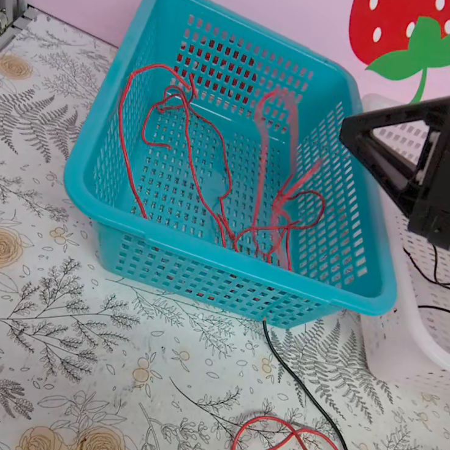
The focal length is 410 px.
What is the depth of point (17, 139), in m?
0.414
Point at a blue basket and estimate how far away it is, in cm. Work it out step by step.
Position in the image: (355, 253)
Edge pixels: (93, 105), (386, 239)
Apparent size = sqrt((386 - 93)^2 + (239 - 105)^2) = 322 px
Real size ≈ 26.2 cm
Depth = focal length * real size / apparent size = 410 * 26.2 / 322 = 33.4 cm
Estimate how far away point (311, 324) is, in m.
0.418
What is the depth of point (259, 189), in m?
0.494
